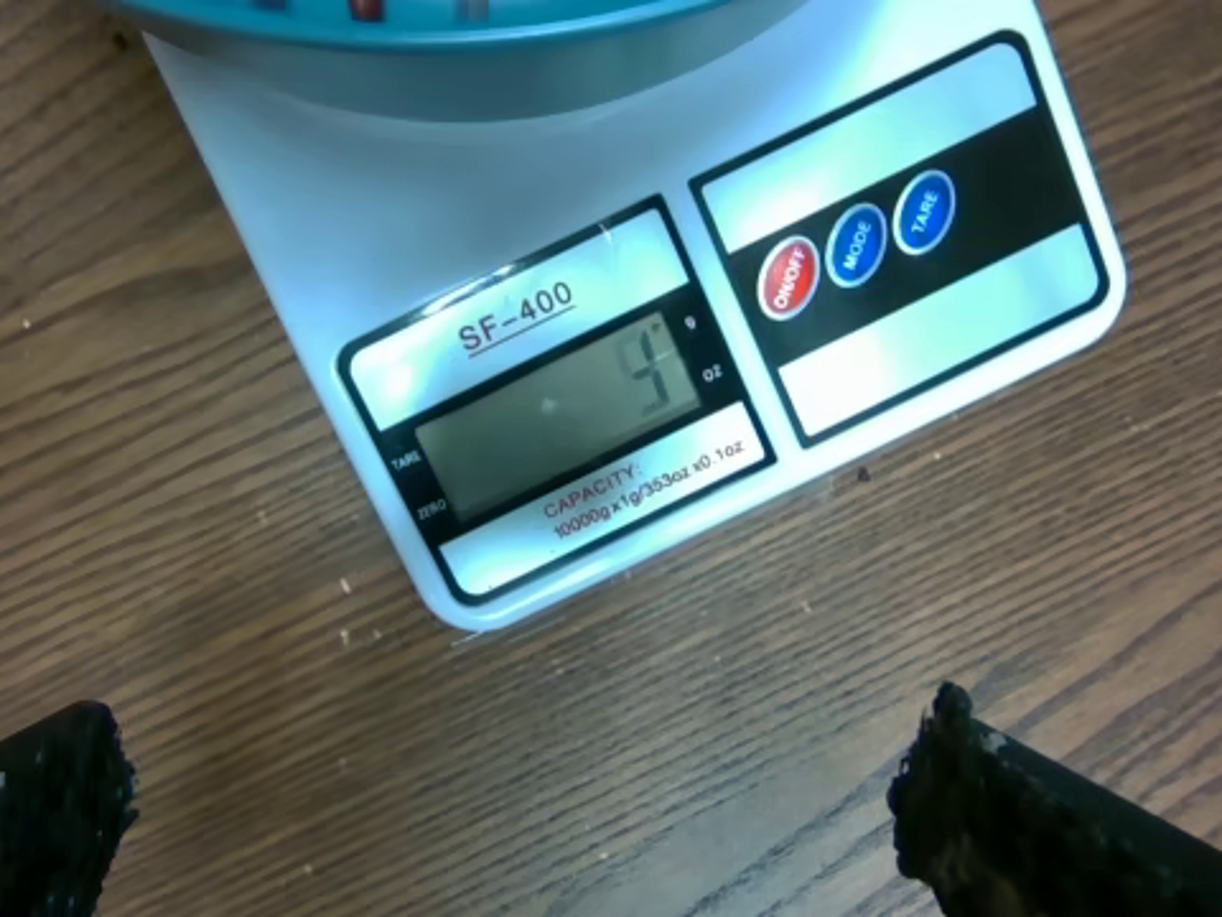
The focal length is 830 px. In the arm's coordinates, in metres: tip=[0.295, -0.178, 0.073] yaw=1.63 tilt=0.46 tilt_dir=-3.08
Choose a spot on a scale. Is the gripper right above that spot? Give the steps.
Scale: pixel (640, 296)
Spot straight below the gripper: (529, 623)
Offset right in the picture ≈ 0.020 m
Offset up in the picture ≈ 0.065 m
Picture right, in the arm's axes = (cos(yaw), sin(yaw)) = (cos(1.63), sin(1.63)) = (-0.059, 0.998)
Picture up, in the arm's axes = (-sin(yaw), cos(yaw)) = (-0.998, -0.059)
Move = offset right × picture right + offset up × picture up = 0.020 × (-0.059, 0.998) + 0.065 × (-0.998, -0.059) = (-0.066, 0.016) m
Target = tip + move = (0.295, -0.178) + (-0.066, 0.016) = (0.229, -0.162) m
Distance to move = √((-0.066)² + 0.016²) = 0.068 m
Lined up (within 0.02 m)? 0.068 ≥ 0.02, so no
